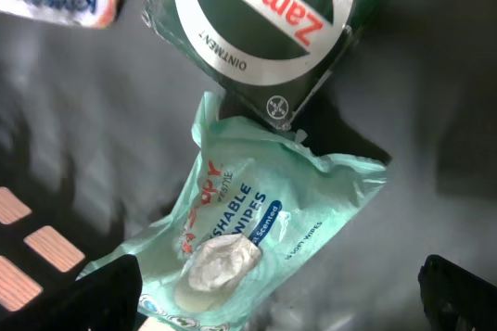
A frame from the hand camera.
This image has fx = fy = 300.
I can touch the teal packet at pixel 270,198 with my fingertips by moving 2 millimeters left, 17 millimeters up and 17 millimeters forward.
